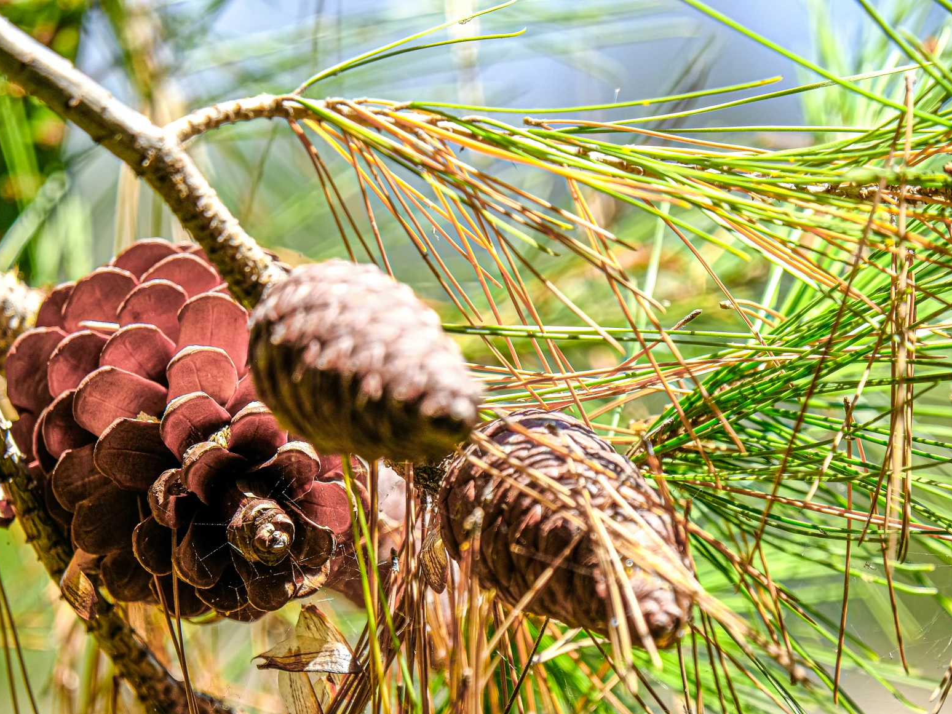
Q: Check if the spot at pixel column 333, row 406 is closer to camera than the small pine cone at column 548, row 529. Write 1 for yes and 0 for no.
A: 1
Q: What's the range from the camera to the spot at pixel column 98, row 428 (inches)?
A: 9.1 in or so.
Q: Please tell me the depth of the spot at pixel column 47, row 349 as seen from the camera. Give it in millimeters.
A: Depth: 248 mm.
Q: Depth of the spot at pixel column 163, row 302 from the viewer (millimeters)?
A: It's about 247 mm away.
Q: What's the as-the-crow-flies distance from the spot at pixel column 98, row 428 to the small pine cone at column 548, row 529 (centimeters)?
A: roughly 9.3 cm
